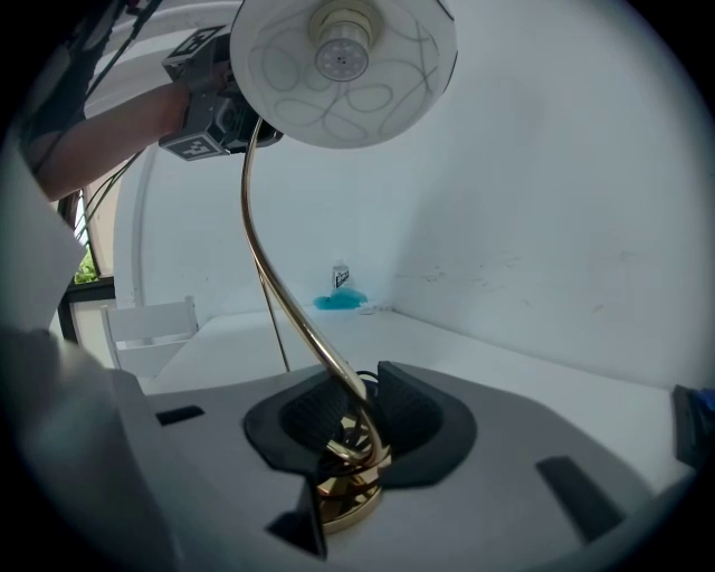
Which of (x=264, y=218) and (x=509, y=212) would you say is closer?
(x=509, y=212)

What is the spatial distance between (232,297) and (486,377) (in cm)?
73.5

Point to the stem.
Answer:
(269,269)

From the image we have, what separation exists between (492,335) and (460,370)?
0.143 metres

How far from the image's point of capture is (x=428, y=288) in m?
0.441

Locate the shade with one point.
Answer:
[342,67]

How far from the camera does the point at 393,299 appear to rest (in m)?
0.576

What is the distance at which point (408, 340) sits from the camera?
0.342 m

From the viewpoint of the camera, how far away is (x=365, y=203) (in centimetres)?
66.8

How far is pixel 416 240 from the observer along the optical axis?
463 mm

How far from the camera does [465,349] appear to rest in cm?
27.7

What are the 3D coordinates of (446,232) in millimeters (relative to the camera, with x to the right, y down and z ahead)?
(206, -118, 373)

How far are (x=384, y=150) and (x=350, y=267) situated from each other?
487 mm

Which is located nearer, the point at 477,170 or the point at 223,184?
the point at 477,170

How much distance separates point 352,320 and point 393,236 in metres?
0.301

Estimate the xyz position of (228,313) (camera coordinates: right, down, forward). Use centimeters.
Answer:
(-48.8, 11.6, 52.3)

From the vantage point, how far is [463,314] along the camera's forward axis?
0.354 meters

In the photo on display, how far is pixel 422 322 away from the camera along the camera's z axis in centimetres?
43.8

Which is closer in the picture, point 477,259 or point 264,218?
point 477,259
